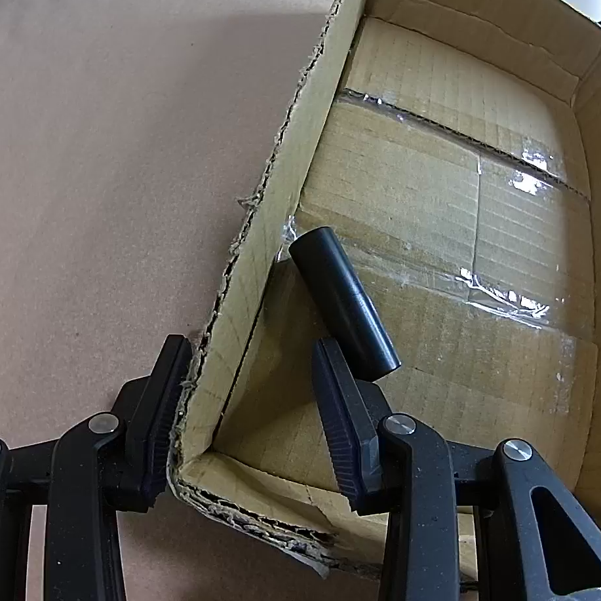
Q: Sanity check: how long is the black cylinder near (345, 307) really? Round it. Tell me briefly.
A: Somewhere around 5 cm.
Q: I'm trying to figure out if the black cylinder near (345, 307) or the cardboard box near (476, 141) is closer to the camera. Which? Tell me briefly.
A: Looks like the black cylinder.
